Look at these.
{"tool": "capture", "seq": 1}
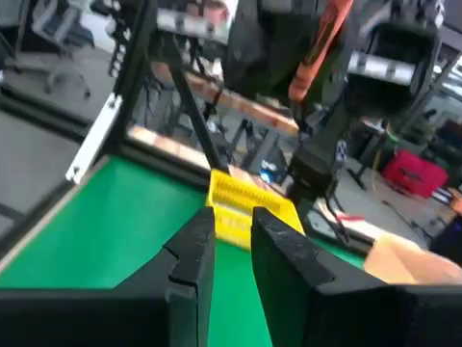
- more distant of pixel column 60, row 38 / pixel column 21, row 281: Pixel column 60, row 38.
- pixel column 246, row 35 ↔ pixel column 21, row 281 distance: 28 cm.
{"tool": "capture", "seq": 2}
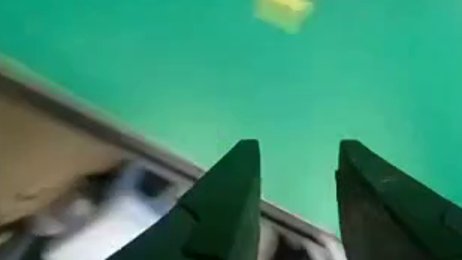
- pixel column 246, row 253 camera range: 8 cm.
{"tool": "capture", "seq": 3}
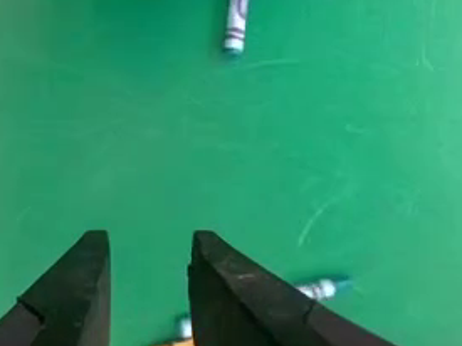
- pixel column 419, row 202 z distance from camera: 31 cm.
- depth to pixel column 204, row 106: 29 cm.
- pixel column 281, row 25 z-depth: 30 cm.
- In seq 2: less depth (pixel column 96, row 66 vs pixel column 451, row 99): Pixel column 451, row 99.
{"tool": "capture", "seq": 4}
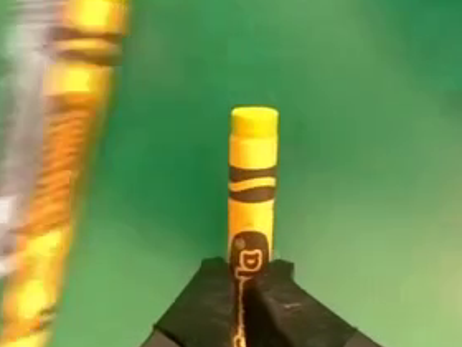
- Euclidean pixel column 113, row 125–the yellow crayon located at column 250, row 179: 3 cm.
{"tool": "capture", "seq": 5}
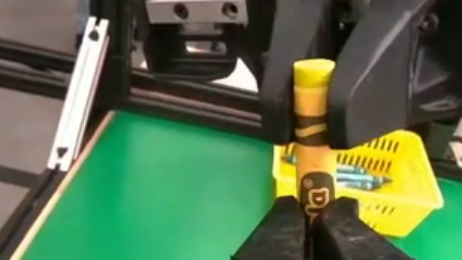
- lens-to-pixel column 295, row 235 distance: 8 cm.
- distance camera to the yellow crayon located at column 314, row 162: 9 cm.
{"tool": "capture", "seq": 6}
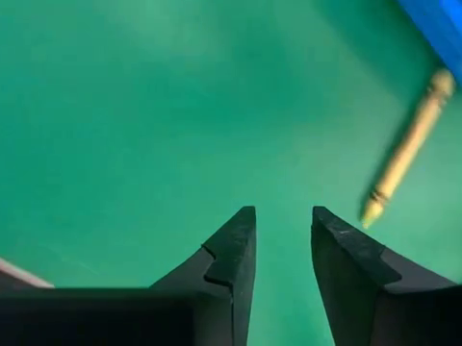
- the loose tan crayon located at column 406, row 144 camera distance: 16 cm.
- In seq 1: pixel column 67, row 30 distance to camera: 267 cm.
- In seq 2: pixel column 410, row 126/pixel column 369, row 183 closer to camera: Pixel column 369, row 183.
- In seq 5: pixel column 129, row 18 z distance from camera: 49 cm.
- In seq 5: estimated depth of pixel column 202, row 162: 49 cm.
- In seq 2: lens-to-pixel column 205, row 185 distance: 8 cm.
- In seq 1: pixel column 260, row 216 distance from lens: 10 cm.
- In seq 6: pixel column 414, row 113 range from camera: 16 cm.
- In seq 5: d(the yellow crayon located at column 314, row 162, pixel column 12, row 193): 159 cm.
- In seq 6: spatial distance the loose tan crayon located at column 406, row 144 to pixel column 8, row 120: 21 cm.
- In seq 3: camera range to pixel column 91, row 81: 27 cm.
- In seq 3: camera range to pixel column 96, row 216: 26 cm.
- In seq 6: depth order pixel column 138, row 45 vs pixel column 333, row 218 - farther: Pixel column 138, row 45.
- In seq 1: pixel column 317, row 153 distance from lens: 54 cm.
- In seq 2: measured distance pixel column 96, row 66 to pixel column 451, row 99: 14 cm.
